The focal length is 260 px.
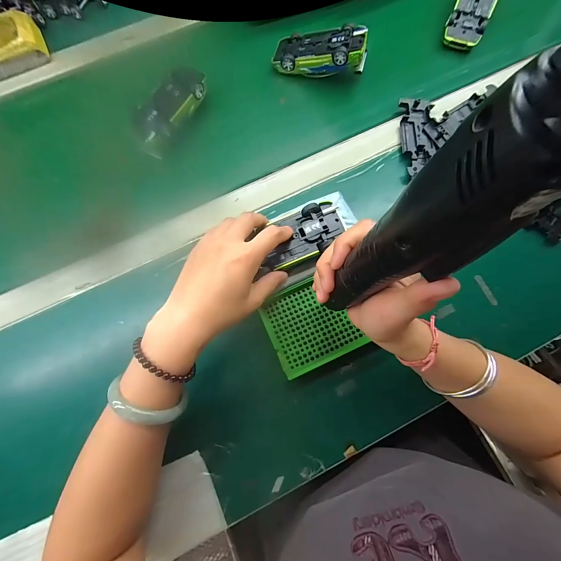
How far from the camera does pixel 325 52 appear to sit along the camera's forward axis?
1.181ft

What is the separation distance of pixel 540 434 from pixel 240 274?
0.961 ft

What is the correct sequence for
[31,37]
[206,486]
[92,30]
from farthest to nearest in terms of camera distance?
[92,30] → [31,37] → [206,486]

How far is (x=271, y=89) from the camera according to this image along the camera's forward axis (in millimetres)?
397

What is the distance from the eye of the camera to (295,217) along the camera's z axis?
11.20 inches

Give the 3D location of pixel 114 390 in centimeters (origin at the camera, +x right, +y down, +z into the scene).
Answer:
(-13.5, 8.9, 21.2)

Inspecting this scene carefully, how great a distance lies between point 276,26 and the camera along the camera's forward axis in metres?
0.43

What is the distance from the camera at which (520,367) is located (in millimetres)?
254

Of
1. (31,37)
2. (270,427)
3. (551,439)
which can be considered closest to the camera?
(551,439)

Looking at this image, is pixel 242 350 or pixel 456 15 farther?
pixel 456 15

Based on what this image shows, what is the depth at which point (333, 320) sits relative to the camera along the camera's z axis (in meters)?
0.30

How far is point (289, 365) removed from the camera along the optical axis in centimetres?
28.6

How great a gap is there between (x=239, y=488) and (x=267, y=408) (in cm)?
8.3

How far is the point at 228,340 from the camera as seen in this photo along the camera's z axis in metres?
0.33

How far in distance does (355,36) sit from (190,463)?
56.5 cm

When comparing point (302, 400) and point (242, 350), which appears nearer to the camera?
point (302, 400)

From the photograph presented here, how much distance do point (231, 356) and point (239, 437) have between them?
0.09 metres

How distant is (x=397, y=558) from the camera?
167mm

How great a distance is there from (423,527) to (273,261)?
0.765ft

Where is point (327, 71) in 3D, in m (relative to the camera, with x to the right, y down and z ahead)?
(0.068, -0.301, 0.376)

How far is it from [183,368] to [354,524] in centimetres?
16.6

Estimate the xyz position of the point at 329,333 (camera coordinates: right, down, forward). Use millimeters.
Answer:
(56, 59, 294)
